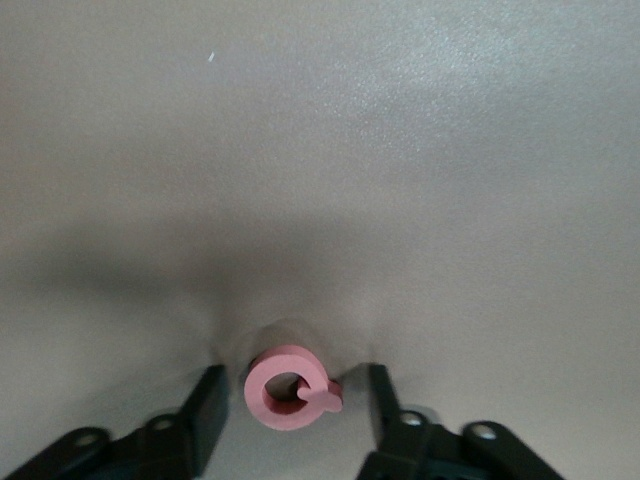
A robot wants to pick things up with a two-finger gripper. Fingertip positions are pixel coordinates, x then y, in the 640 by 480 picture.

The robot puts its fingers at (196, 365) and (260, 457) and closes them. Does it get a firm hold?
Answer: No

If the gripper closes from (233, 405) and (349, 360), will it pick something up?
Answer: Yes

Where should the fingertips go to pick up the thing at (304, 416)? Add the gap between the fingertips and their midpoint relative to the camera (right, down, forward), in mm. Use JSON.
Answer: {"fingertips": [[218, 376], [370, 392]], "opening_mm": 62, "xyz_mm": [-11, 58, 156]}

